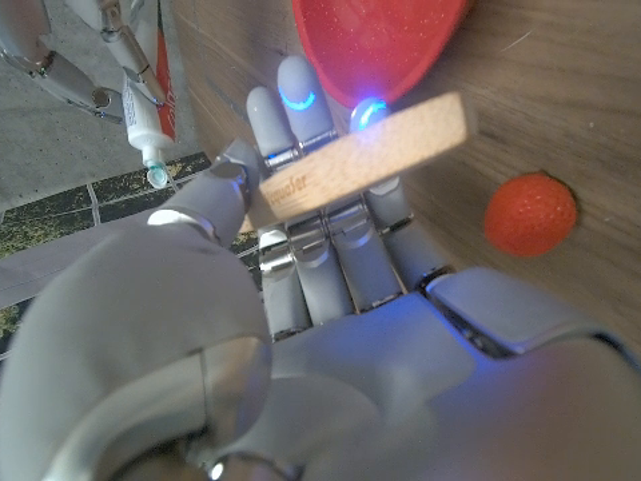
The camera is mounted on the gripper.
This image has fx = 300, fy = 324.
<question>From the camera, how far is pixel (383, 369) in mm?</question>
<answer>62</answer>
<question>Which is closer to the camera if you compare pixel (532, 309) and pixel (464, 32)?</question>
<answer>pixel (532, 309)</answer>
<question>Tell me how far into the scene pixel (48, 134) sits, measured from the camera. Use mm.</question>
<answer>782</answer>
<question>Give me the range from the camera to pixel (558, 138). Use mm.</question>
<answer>160</answer>
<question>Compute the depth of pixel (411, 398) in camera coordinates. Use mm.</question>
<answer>56</answer>
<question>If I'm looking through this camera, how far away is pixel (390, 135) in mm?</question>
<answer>96</answer>
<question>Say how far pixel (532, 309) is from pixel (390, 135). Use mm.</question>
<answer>60</answer>
